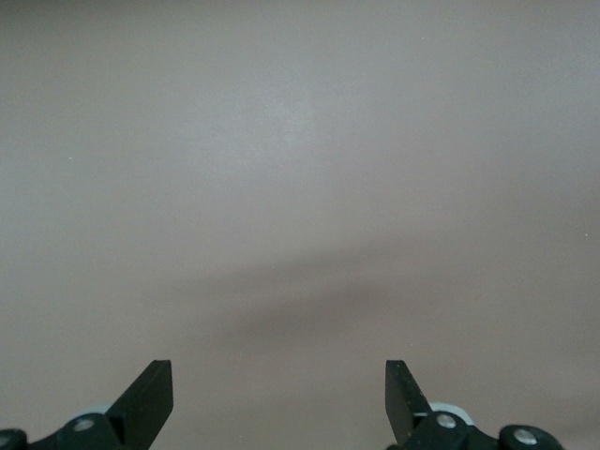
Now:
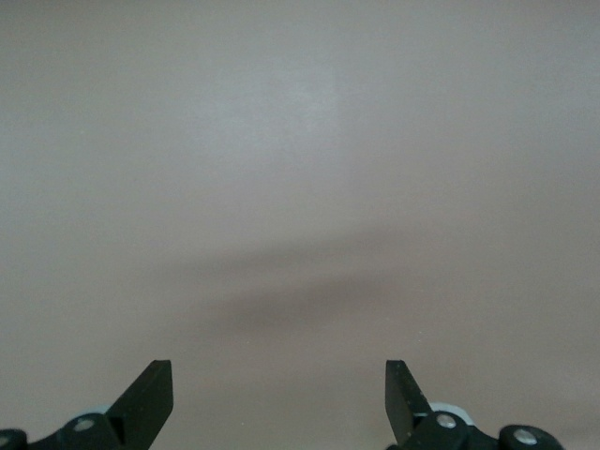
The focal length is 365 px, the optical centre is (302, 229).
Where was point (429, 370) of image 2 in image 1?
[425, 373]
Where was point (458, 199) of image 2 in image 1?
[440, 201]
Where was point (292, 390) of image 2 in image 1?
[289, 400]
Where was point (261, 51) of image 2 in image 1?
[238, 71]
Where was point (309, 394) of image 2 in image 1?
[307, 402]
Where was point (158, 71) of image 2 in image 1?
[141, 96]
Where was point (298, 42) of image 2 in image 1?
[273, 60]
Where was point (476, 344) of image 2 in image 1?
[470, 344]
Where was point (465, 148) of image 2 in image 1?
[443, 151]
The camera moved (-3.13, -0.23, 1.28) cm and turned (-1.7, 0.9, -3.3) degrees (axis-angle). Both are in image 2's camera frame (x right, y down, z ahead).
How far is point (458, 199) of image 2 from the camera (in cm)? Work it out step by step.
Match in image 1: (440, 201)
Lens distortion: small
Without the rotation = (440, 201) rotated by (1.7, -0.9, 3.3) degrees = (435, 198)
Parallax in x = 435 - 458 = -23 px
Pixels from centre = 435 - 302 = 133 px
Depth = (focal length × move right - pixels from centre × move ahead) / parallax = (365 × (-3.13) - 133 × 1.28) / (-23) = (-1142.45 - 170.24) / (-23) = -1312.69 / (-23) = 57.1 cm
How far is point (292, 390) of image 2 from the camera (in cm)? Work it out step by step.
Match in image 1: (289, 400)
Lens distortion: small
Without the rotation = (289, 400) rotated by (1.7, -0.9, 3.3) degrees = (274, 386)
Parallax in x = 274 - 292 = -18 px
Pixels from centre = 274 - 302 = -28 px
Depth = (focal length × move right - pixels from centre × move ahead) / parallax = (365 × (-3.13) - (-28) × 1.28) / (-18) = (-1142.45 - (-35.84)) / (-18) = -1106.61 / (-18) = 61.5 cm
